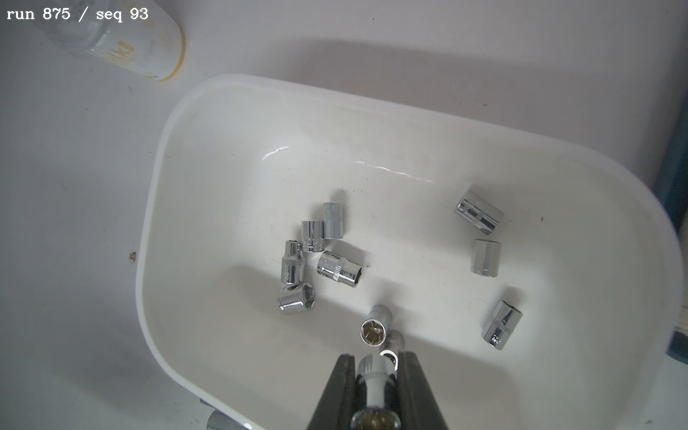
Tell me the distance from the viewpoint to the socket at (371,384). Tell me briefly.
About 7.5 centimeters.

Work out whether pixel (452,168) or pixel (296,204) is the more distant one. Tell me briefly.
Pixel (296,204) is deeper.

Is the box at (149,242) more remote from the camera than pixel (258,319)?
No

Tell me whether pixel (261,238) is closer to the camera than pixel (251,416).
No

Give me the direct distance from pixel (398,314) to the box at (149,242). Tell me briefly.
It comes to 16.3 centimeters.

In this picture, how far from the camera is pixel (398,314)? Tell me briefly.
The camera is 17.0 centimeters from pixel (398,314).

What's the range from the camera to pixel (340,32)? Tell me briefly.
About 17.6 centimeters from the camera.

